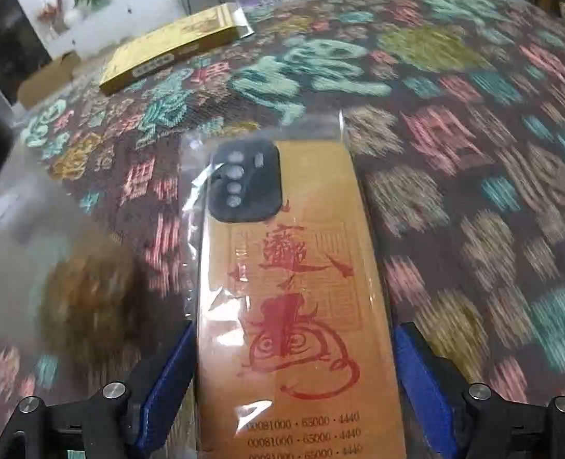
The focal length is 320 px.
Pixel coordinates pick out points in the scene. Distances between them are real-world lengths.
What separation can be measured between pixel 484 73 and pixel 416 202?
15.9 cm

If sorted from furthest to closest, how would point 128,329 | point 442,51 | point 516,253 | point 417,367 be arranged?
1. point 442,51
2. point 128,329
3. point 516,253
4. point 417,367

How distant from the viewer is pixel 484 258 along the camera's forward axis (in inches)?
4.96

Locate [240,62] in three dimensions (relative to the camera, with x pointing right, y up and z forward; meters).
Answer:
(-0.041, 0.158, 0.273)

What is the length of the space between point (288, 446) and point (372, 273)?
7.0 centimetres

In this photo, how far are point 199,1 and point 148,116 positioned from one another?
8.130 ft

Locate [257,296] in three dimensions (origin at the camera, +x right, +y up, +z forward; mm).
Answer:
(-9, -24, 114)

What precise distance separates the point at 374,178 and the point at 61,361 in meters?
0.20

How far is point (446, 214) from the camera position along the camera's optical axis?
0.467 feet

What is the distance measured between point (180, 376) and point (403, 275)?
3.83 inches

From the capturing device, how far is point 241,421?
9.1 centimetres

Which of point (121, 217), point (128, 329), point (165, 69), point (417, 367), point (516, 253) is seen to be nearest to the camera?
point (417, 367)

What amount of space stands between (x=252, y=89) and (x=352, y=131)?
9.8cm

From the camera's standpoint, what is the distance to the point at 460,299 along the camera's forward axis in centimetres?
11.9

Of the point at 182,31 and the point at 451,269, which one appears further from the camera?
the point at 182,31

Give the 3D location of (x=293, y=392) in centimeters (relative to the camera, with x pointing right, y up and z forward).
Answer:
(0.3, -5.3, 9.6)

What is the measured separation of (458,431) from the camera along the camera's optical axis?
5.7cm

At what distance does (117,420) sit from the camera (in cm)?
6.0

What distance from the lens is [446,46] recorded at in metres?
0.23

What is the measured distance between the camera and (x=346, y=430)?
88 millimetres

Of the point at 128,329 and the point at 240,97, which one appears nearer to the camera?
the point at 128,329

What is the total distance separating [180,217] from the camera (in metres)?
0.18
